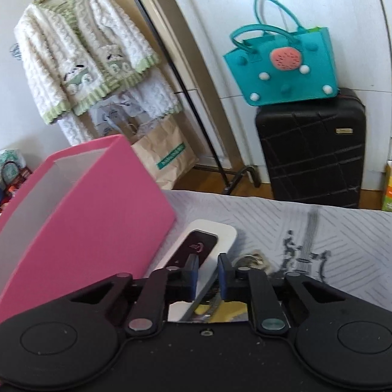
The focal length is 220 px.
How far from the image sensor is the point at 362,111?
470mm

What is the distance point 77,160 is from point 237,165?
1.15 m

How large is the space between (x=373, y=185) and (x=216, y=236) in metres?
0.99

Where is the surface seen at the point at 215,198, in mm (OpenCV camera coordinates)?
(21, 2, 233)

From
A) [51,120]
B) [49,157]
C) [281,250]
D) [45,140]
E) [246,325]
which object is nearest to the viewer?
[246,325]

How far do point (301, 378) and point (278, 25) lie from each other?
843mm

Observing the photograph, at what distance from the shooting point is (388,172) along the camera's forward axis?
0.65 metres

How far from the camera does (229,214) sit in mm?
213

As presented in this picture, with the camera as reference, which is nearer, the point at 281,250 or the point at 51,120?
the point at 281,250

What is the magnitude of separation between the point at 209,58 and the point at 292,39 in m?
0.41

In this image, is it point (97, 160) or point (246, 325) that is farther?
point (97, 160)

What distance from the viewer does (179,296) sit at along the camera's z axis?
0.09 m

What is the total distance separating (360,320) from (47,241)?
167 millimetres

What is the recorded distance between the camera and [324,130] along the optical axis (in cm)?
55.2

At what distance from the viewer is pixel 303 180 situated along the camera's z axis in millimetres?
704

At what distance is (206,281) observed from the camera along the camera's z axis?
0.15 m

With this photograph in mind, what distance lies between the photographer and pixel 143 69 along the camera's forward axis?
0.88 metres

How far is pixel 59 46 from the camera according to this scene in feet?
2.09

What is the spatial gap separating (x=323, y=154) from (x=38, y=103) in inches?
41.92

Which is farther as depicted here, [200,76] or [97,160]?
[200,76]

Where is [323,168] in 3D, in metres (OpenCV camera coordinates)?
(0.408, -0.095, 0.637)

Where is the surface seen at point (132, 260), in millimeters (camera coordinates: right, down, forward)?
(-57, 56, 187)

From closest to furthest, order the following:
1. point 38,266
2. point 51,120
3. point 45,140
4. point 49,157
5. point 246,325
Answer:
point 246,325, point 38,266, point 49,157, point 51,120, point 45,140
